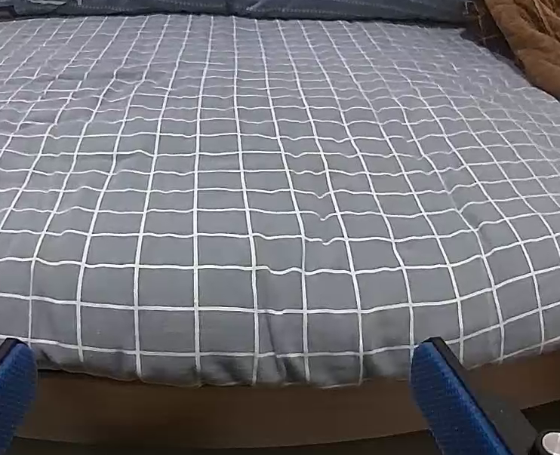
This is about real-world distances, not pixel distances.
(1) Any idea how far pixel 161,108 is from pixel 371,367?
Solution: About 43.1 cm.
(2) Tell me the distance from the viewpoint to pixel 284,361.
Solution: About 37.9 cm.
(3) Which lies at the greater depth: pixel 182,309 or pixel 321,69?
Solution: Pixel 321,69.
